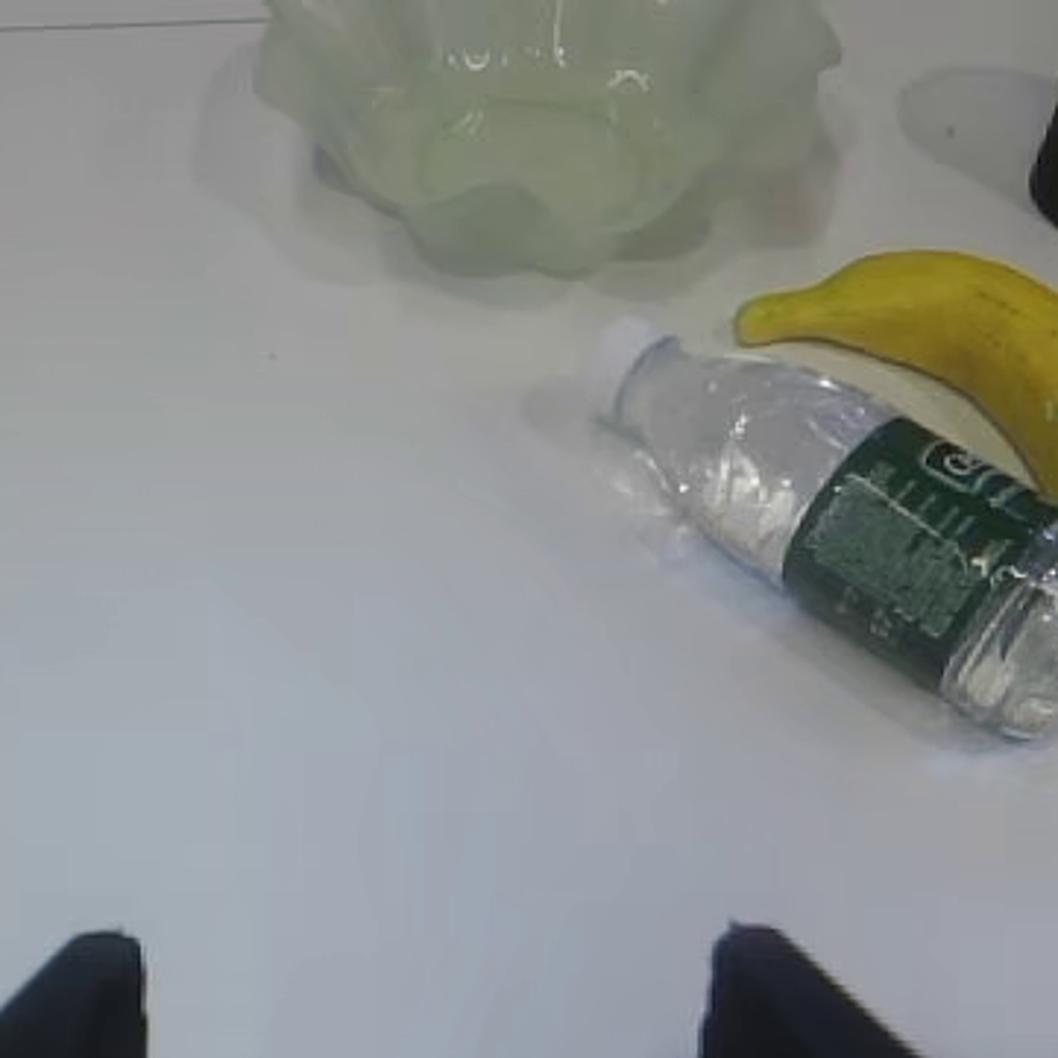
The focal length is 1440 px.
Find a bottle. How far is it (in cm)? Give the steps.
Pixel: (1003, 599)
Endpoints: (805, 604), (908, 420)
Apparent span = sqrt((908 - 805)^2 + (604 - 420)^2) = 211 px
Physical span: about 5.8 cm
Distance from the camera = focal length * physical span / apparent span = 1440 * 5.8 / 211 = 39.6 cm
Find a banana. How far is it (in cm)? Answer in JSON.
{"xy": [965, 320], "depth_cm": 47.7}
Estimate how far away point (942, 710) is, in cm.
41.4
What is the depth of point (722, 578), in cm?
44.7
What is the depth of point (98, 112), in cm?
60.7
